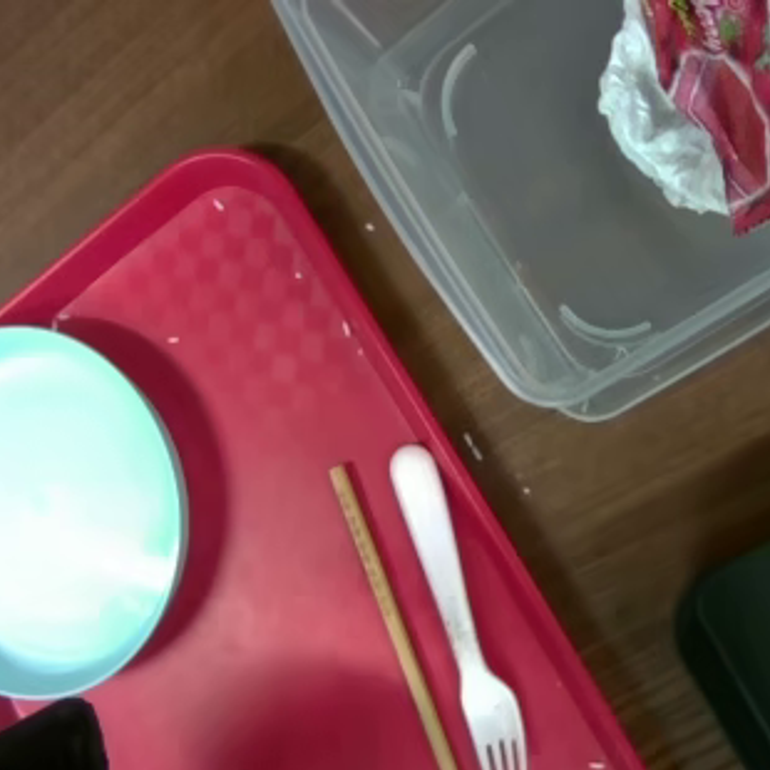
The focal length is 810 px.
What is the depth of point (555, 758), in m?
0.356
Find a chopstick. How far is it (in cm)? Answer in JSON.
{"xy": [339, 473], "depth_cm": 37.3}
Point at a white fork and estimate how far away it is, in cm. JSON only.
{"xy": [488, 699], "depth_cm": 35.6}
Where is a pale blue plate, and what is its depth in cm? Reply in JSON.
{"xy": [31, 520], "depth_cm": 41.6}
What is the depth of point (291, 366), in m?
0.381
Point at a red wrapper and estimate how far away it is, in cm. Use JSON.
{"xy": [736, 115], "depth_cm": 29.1}
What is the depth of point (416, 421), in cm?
36.1
